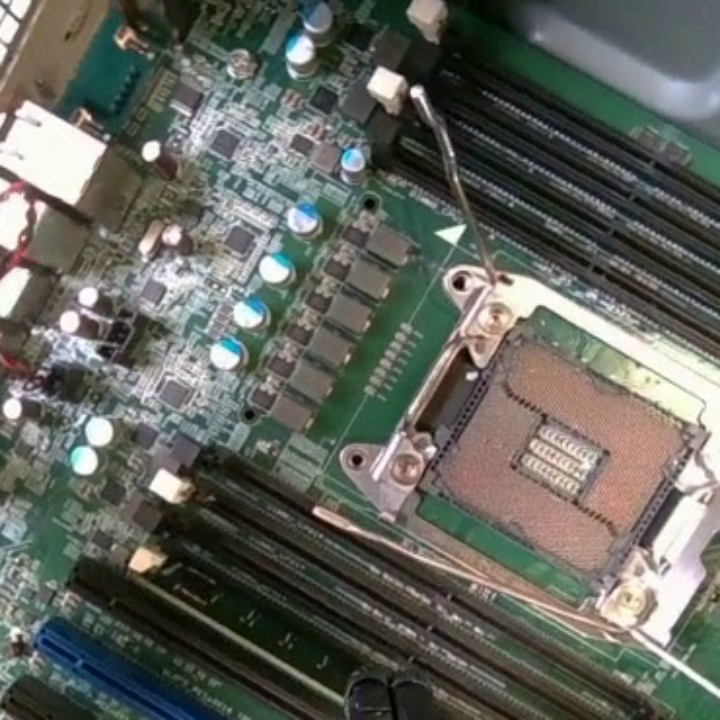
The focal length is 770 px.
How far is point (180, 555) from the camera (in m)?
0.211
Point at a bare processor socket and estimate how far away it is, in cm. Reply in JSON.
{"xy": [567, 452], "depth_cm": 20.7}
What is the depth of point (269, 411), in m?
0.207
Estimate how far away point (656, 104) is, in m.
0.198
